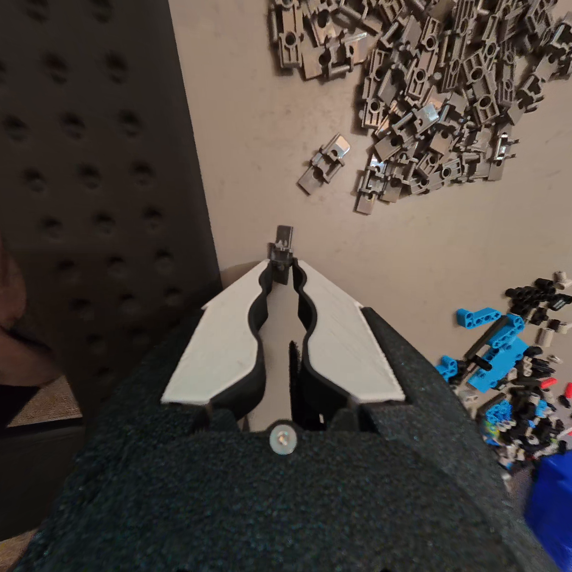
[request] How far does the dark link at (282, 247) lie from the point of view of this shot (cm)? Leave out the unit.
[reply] 15
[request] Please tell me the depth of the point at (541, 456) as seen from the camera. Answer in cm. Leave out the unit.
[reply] 26
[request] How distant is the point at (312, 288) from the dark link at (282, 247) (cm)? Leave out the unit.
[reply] 5
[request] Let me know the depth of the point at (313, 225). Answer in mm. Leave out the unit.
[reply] 161
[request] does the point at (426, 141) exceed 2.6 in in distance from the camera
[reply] Yep
